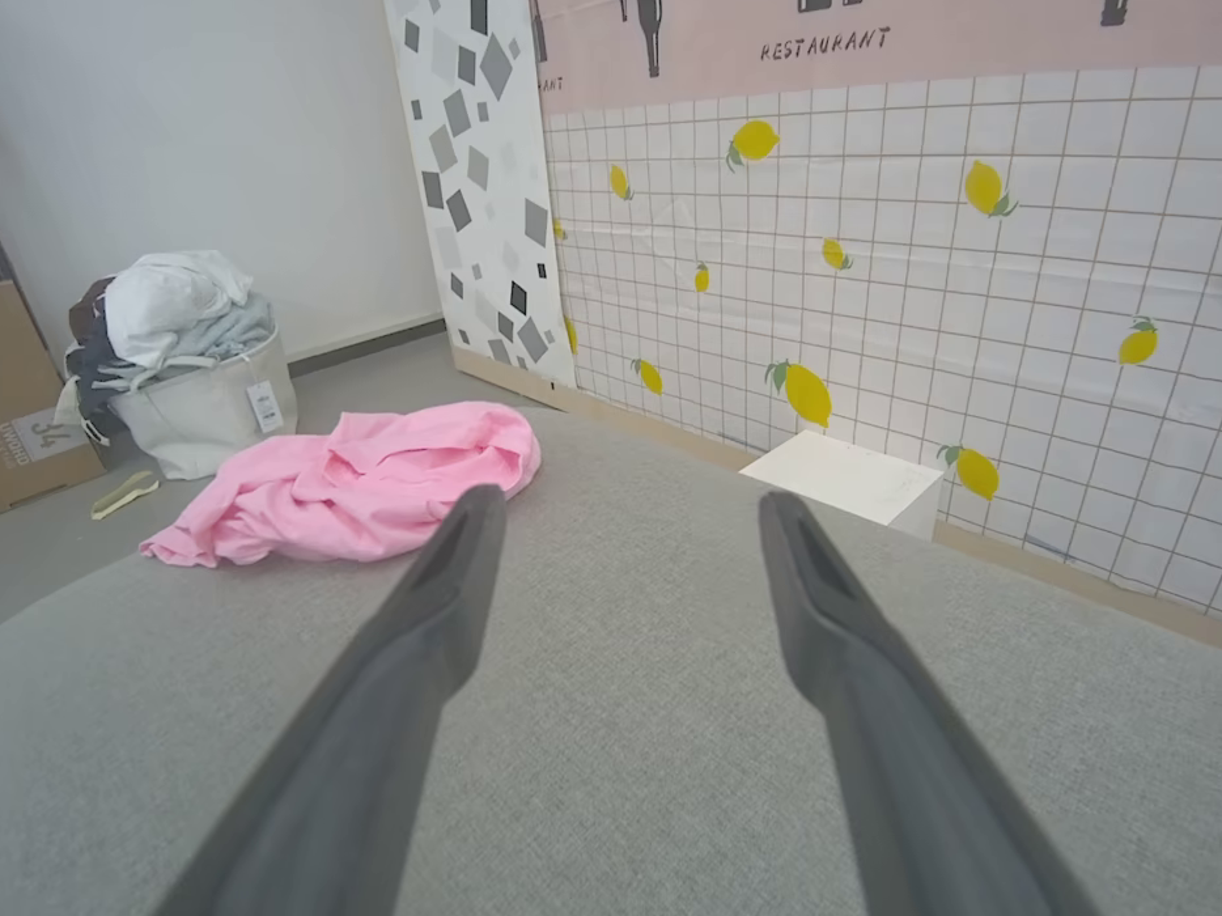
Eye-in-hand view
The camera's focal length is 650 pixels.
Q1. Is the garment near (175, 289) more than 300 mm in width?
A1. no

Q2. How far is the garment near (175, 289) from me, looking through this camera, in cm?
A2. 127.1 cm

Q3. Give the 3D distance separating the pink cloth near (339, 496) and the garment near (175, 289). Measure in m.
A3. 1.162 m

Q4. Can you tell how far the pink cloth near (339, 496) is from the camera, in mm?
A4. 409 mm

